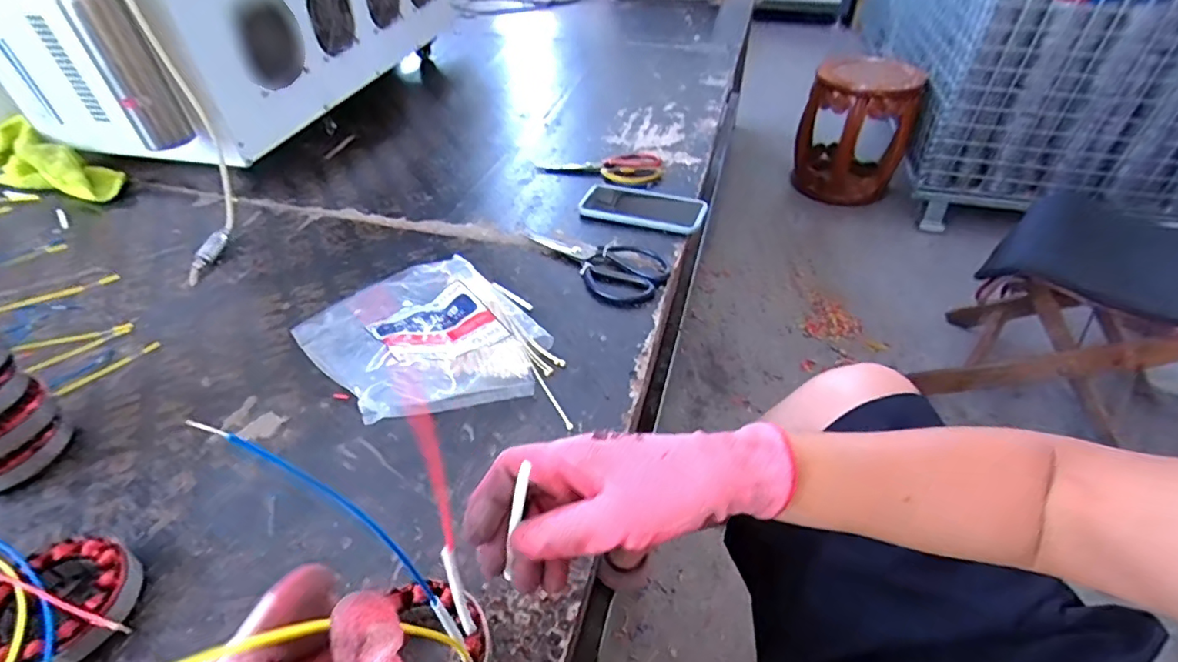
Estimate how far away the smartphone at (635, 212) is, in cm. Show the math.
Edge pixels: (582, 199), (704, 220)
True span parallel to the image plane ≈ 17.3 cm
Span in pixels = sqrt((704 - 582)^2 + (220 - 199)^2) = 124 px
Focal length ≈ 540 px
Distance = focal length * true span / span in pixels = 540 * 17.3 / 124 = 75.3 cm
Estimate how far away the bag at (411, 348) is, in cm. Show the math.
Edge pixels: (363, 421), (546, 330)
True span parallel to the image plane ≈ 20.4 cm
Span in pixels = sqrt((546 - 363)^2 + (421 - 330)^2) = 204 px
Distance = focal length * true span / span in pixels = 540 * 20.4 / 204 = 54.0 cm
